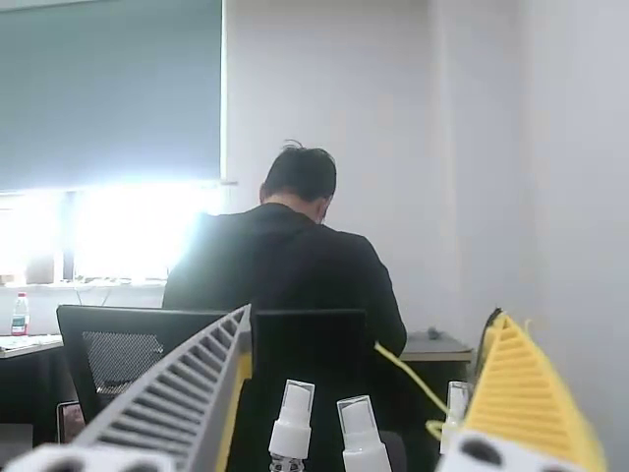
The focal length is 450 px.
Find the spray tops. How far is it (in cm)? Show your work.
Position in the image: (293, 407)
Edge pixels: (279, 417), (309, 421)
Apparent size = sqrt((309 - 279)^2 + (421 - 417)^2) = 30 px
Physical size ≈ 1.9 cm
Distance from the camera = focal length * physical size / apparent size = 450 * 1.9 / 30 = 28.5 cm
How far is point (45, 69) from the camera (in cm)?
268.4
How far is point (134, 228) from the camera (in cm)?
241.3
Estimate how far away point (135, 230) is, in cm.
240.8
